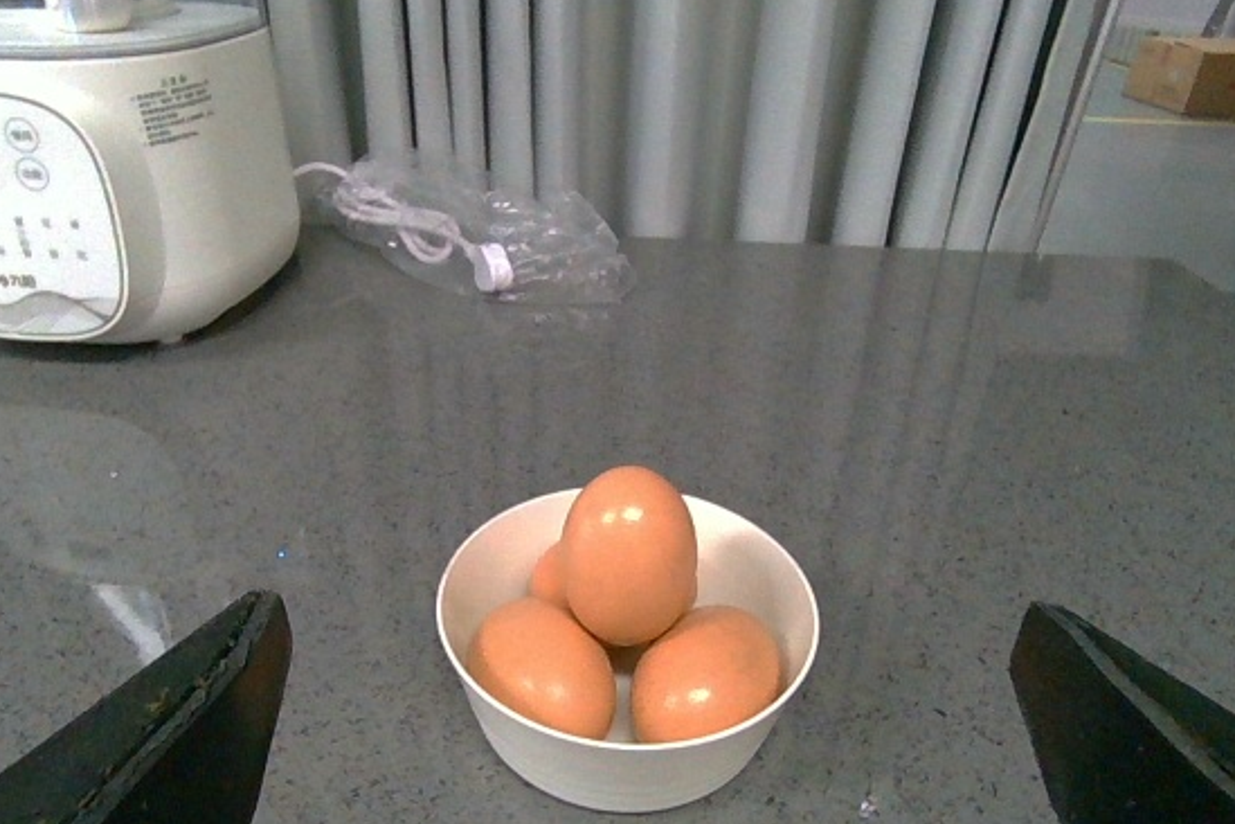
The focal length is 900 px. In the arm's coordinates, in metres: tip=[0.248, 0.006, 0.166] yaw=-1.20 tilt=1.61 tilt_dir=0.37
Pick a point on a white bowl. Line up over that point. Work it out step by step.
White bowl: pixel (619, 764)
Spot straight below the gripper: below the image
Error right in the image ≈ 0.004 m
Error up in the image ≈ 0.093 m
Image right, in the arm's axes = (cos(yaw), sin(yaw)) = (cos(-1.20), sin(-1.20)) = (0.362, -0.932)
Image up, in the arm's axes = (-sin(yaw), cos(yaw)) = (0.932, 0.362)
Move = error right * image right + error up * image up = 0.004 * (0.362, -0.932) + 0.093 * (0.932, 0.362) = (0.088, 0.030) m
New position = tip + move = (0.248, 0.006) + (0.088, 0.030) = (0.336, 0.036) m
Distance to move = sqrt(0.088^2 + 0.030^2) = 0.093 m
Already lined up (within 0.02 m)? 0.093 >= 0.02, so no
